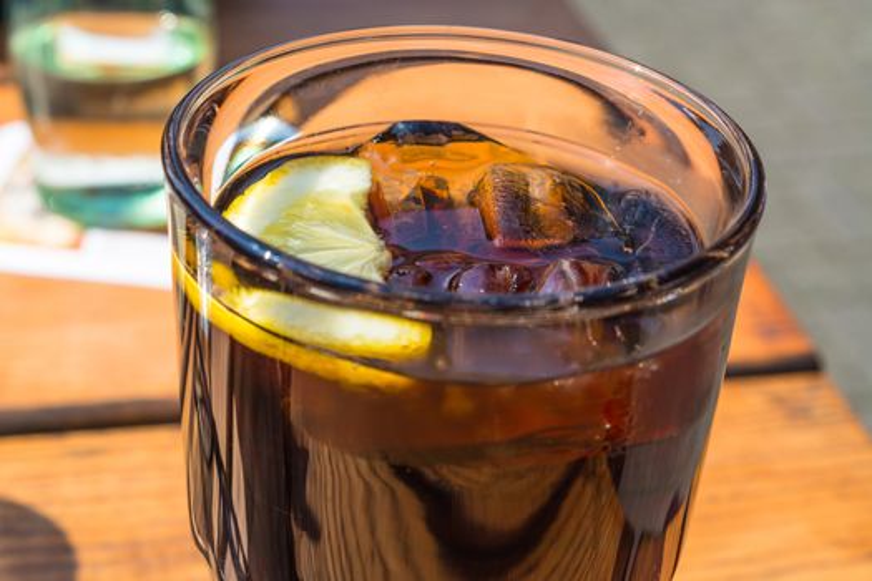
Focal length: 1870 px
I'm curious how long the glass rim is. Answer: Lengthwise, the glass rim comes in at around 0.083 m.
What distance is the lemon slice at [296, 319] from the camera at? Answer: The camera depth at the lemon slice at [296, 319] is 0.258 m.
